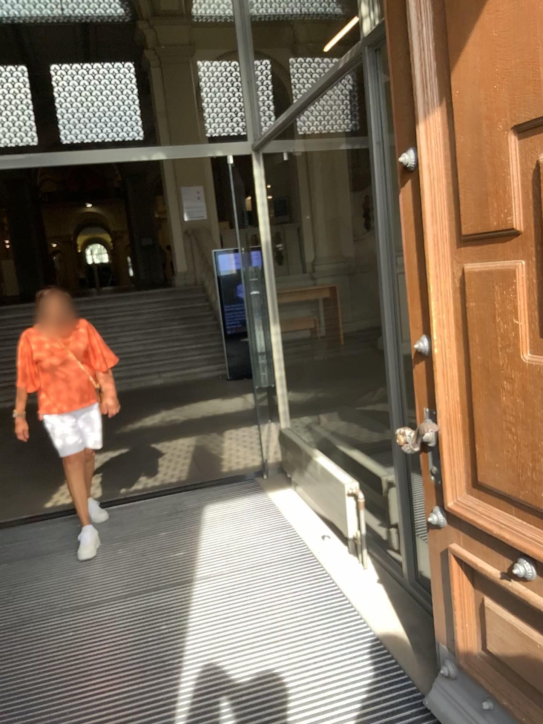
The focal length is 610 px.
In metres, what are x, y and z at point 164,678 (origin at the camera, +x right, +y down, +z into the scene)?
(-0.40, 1.23, 2.31)

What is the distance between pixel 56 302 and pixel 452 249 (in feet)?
8.41

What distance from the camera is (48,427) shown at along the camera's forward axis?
3.54 metres

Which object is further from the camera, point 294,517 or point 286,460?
point 286,460

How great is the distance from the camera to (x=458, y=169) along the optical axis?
1488 mm

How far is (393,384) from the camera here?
7.75 ft

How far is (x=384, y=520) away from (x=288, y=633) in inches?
37.9

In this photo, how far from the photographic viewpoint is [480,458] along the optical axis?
62.2 inches

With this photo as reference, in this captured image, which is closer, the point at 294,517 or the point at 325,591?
the point at 325,591

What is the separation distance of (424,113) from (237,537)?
2622 mm

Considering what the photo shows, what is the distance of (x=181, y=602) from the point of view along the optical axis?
285 centimetres

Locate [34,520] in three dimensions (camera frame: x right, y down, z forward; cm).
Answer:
(-158, 111, 407)

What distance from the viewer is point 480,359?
1513 mm

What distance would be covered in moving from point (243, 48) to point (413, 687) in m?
3.81

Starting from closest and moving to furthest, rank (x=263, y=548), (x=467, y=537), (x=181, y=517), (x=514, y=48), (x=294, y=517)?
(x=514, y=48), (x=467, y=537), (x=263, y=548), (x=294, y=517), (x=181, y=517)

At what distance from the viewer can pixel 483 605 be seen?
166cm

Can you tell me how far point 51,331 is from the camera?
11.6 feet

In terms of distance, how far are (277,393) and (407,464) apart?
188 centimetres

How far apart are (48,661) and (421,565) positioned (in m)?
1.62

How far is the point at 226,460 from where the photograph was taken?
4793mm

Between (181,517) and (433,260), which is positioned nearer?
(433,260)

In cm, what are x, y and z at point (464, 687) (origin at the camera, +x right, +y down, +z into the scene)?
(59, 101, 184)

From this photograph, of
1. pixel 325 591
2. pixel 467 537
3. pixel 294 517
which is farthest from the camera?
pixel 294 517
